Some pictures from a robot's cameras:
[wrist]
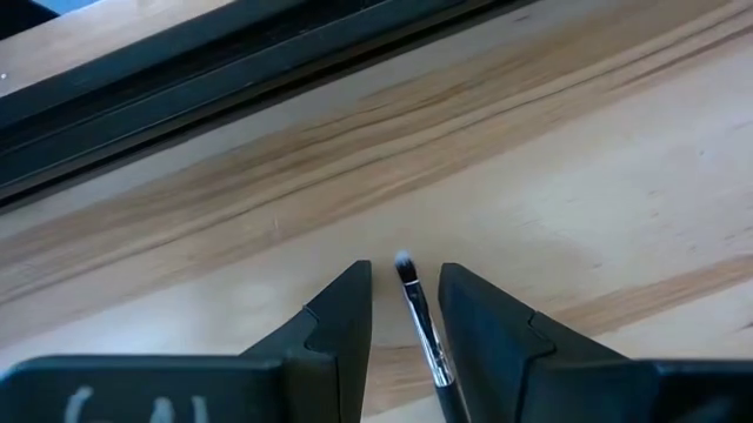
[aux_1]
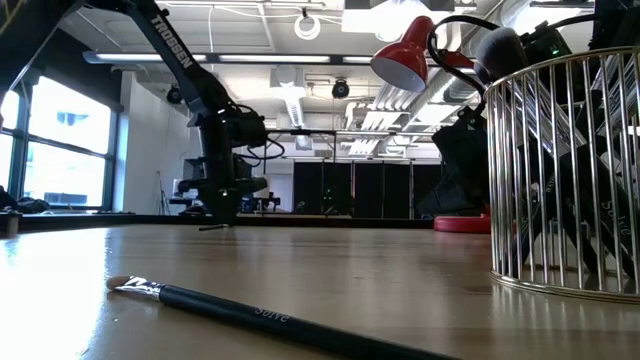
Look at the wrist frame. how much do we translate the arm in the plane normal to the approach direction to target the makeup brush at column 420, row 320 0.0 inches right and 0.3 inches down
